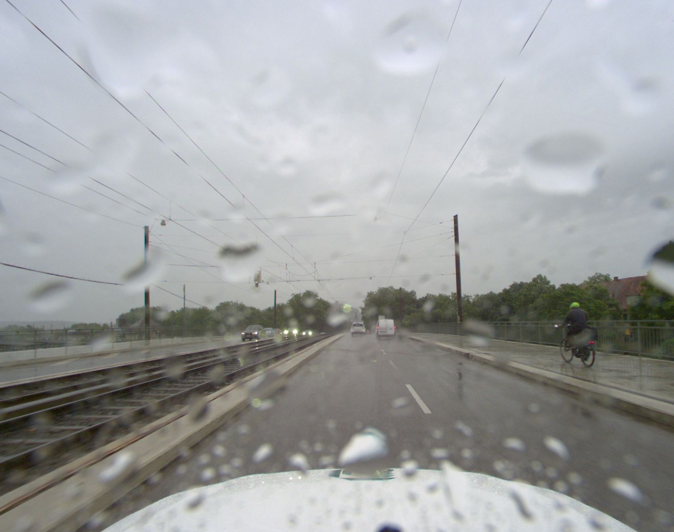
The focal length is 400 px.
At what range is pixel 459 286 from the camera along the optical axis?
37.3m

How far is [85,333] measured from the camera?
3023 centimetres

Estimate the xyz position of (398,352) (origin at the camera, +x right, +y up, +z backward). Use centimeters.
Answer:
(306, -421, -1895)

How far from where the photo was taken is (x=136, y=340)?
36.4 metres

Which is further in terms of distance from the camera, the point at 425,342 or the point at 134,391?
the point at 425,342

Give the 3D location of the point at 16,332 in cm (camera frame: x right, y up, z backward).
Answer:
(-1905, -404, -2430)

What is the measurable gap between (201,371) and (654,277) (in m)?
71.2

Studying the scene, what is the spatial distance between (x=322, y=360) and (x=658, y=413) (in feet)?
37.9

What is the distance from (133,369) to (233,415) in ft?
30.2

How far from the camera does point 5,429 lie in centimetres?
553

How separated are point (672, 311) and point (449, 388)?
204 feet

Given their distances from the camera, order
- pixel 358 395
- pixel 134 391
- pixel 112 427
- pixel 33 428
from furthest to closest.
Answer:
pixel 134 391 > pixel 358 395 > pixel 33 428 > pixel 112 427

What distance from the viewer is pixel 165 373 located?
11246mm

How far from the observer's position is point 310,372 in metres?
11.7

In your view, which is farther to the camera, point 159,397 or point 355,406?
point 159,397

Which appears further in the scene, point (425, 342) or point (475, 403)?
point (425, 342)

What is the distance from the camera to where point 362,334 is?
46805 mm

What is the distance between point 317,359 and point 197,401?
884 centimetres

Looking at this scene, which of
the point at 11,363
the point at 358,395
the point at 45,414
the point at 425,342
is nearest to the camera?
the point at 45,414

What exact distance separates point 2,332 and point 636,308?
7479 cm

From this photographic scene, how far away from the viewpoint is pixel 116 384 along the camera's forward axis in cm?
918

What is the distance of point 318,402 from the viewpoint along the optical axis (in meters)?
7.25

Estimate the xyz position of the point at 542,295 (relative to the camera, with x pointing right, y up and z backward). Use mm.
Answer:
(38280, -5517, -71777)
